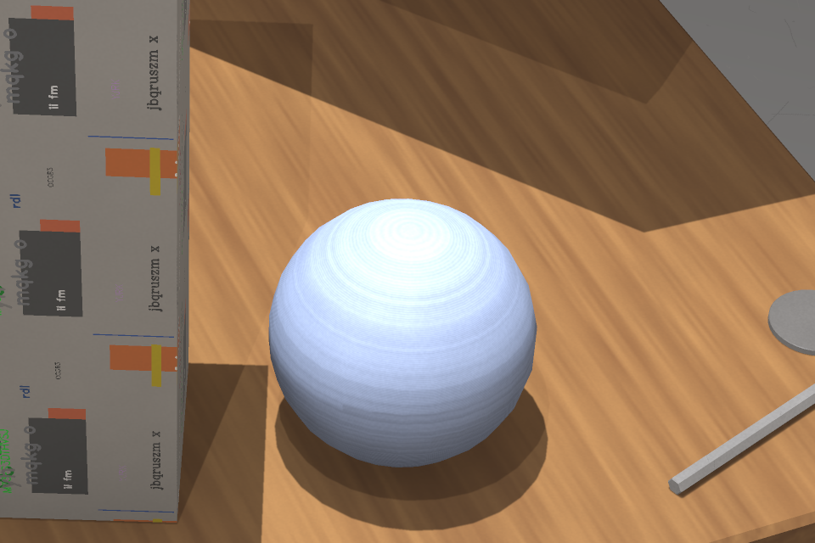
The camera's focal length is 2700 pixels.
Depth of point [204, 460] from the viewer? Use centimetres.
around 68 cm

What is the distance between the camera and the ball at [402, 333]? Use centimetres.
around 64 cm

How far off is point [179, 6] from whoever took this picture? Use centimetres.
around 57 cm

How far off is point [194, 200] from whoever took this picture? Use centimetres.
around 76 cm

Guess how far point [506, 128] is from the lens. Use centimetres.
around 79 cm

